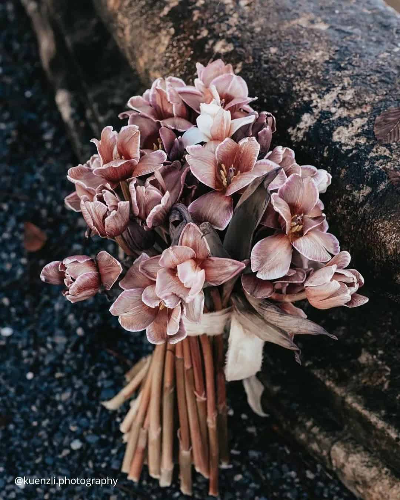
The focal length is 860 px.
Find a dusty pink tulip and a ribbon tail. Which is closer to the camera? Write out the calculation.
Dusty pink tulip: pixel (189, 270), depth ≈ 67.4 cm
Ribbon tail: pixel (242, 352), depth ≈ 84.6 cm
Depths: 67.4 < 84.6
Answer: dusty pink tulip
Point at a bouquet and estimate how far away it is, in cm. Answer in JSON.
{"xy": [199, 260], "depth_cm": 68.9}
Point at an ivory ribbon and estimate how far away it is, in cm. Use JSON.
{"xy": [236, 351], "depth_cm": 84.4}
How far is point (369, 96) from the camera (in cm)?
85.0
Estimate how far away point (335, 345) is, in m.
0.919
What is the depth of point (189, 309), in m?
0.686
